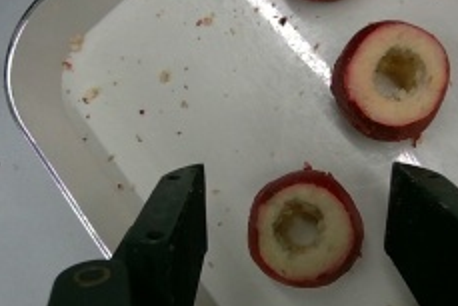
Which half of the photo would a careless crop have to discard to lose the red cored fruit at x=305, y=221, left or right?
[1] right
[2] left
Answer: 1
Were the red cored fruit at x=305, y=221 exchanged with an item placed at the very middle of the picture, in which direction, right or left, would the item be carried?
[1] right
[2] left
Answer: 1
